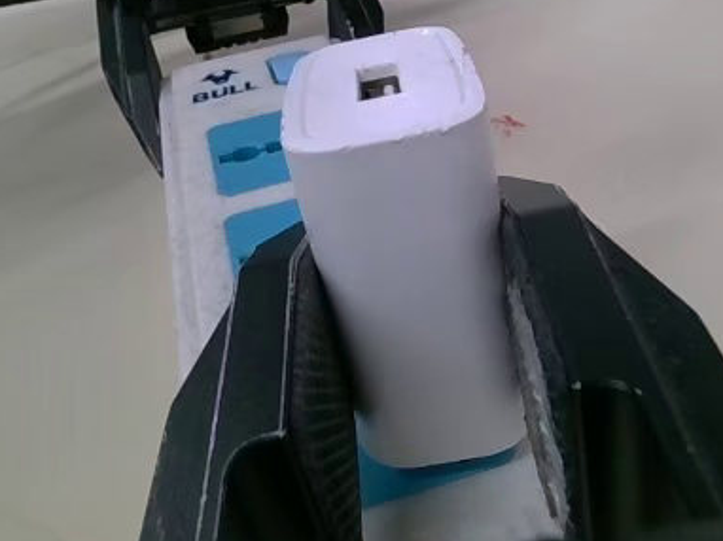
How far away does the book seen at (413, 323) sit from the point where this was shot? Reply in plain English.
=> I'd need a view that shows the book, and this one doesn't.
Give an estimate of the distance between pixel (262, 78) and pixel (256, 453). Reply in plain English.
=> Around 5.9 in.
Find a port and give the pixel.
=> (377, 86)
